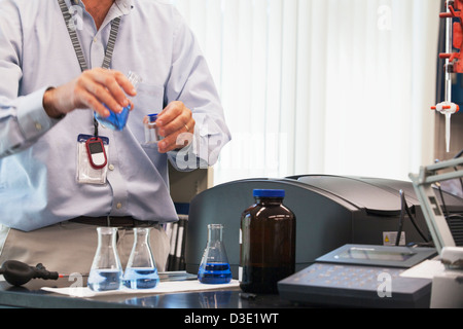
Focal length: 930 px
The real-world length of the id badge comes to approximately 0.1m.
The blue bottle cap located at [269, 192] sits 1.7m from the camera.
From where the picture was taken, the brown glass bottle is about 1.6m away.
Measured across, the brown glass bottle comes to 0.1m.
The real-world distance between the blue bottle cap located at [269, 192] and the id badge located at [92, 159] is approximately 0.6m.
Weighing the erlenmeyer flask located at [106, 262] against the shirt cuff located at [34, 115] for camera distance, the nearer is the erlenmeyer flask.
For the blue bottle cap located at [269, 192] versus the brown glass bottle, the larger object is the brown glass bottle.
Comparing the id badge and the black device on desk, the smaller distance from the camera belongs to the black device on desk.
